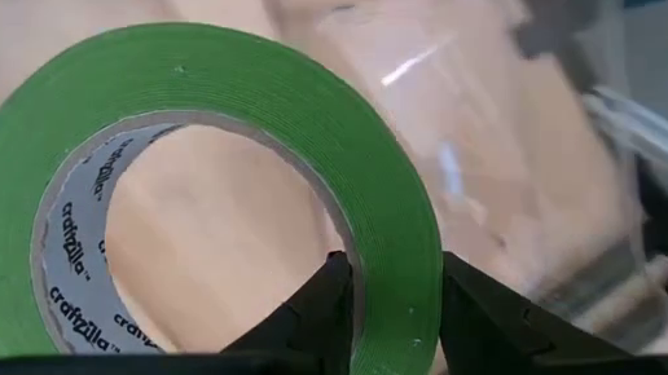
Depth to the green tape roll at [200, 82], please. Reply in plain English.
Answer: The green tape roll at [200, 82] sits 3.5 in from the camera.
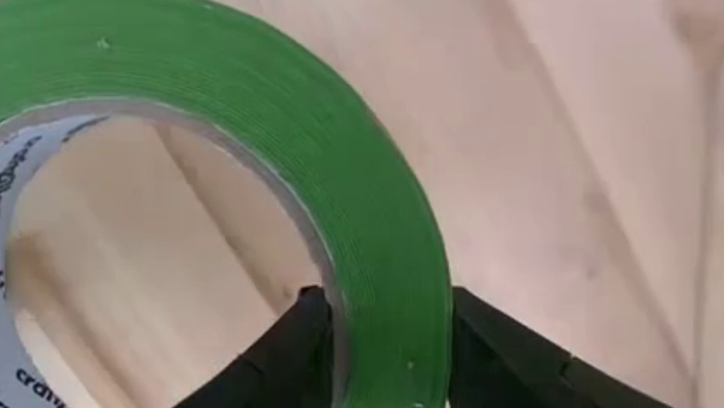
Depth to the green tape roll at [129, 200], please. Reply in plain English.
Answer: The green tape roll at [129, 200] sits 8.6 in from the camera.
